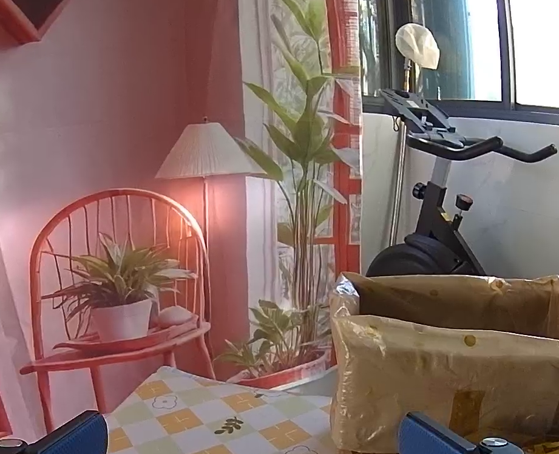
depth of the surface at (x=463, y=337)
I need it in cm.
36.1 centimetres
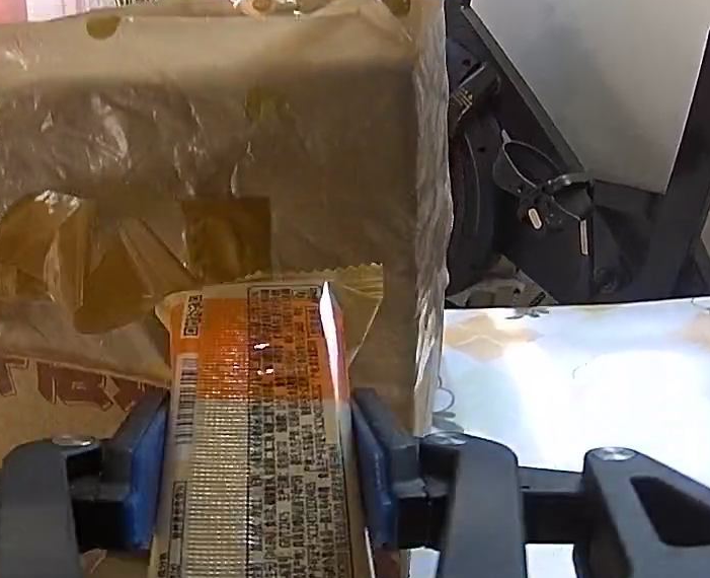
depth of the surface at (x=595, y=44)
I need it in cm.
127.2 centimetres
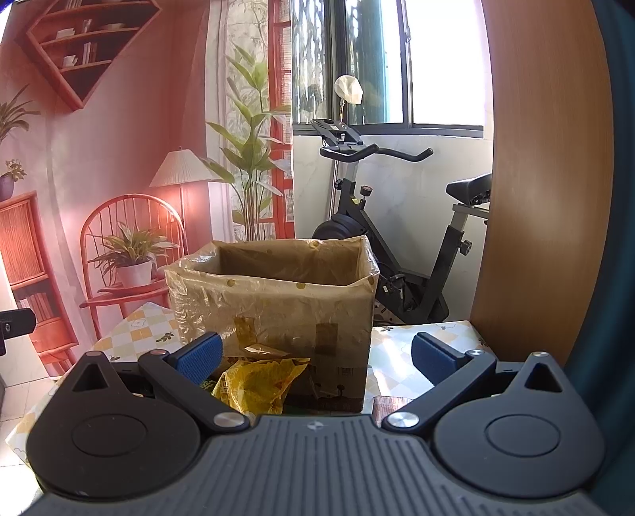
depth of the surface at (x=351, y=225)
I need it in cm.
138.8 centimetres
